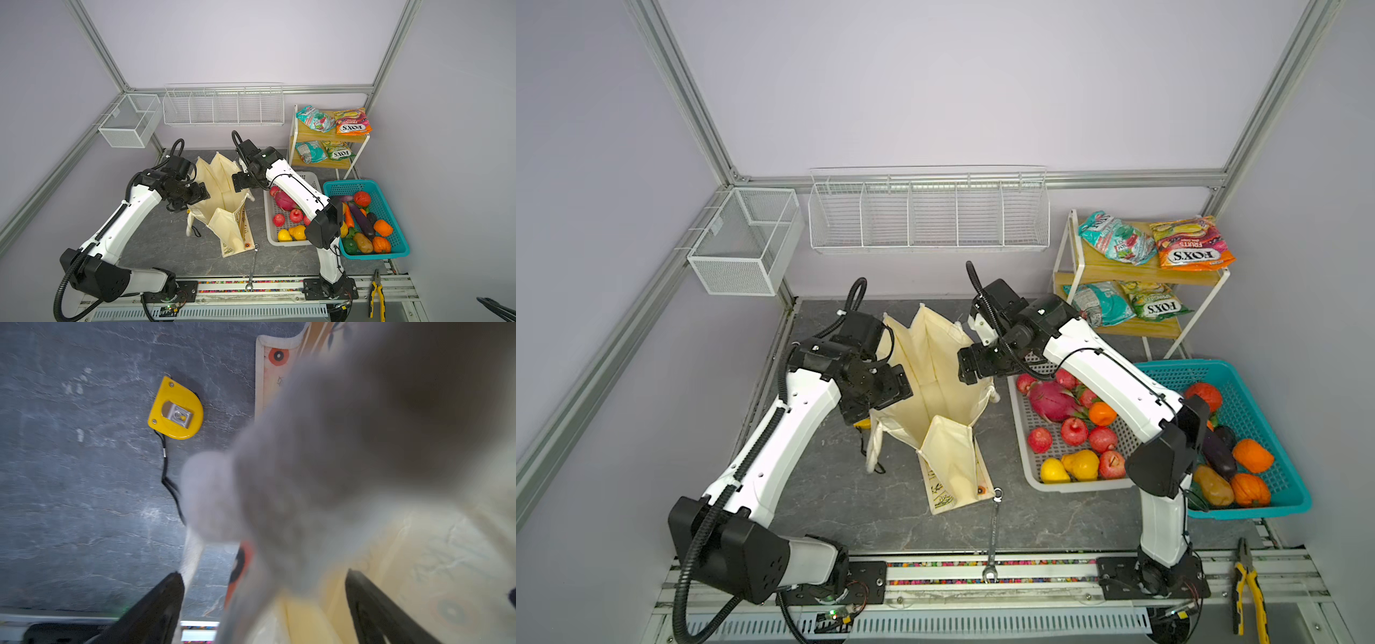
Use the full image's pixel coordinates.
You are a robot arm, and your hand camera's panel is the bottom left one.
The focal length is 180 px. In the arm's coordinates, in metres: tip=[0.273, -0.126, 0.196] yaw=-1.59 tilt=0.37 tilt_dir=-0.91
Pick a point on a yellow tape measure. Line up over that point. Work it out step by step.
Yellow tape measure: pixel (176, 408)
Where the gripper would land: (221, 487)
Gap right in the image ≈ -0.049 m
Gap up in the image ≈ 0.099 m
Image right, in the arm's axes = (cos(yaw), sin(yaw)) = (cos(-1.59), sin(-1.59)) = (-0.019, -1.000)
Image up, in the arm's axes = (-sin(yaw), cos(yaw)) = (1.000, -0.019)
Move = gap right × image right + gap up × image up = -0.049 × (-0.019, -1.000) + 0.099 × (1.000, -0.019) = (0.100, 0.047) m
Goal = tip + move = (0.273, -0.126) + (0.100, 0.047) = (0.373, -0.079) m
Distance to move = √(0.100² + 0.047²) = 0.110 m
Lined up before moving (within 0.02 m)? 0.110 ≥ 0.02, so no
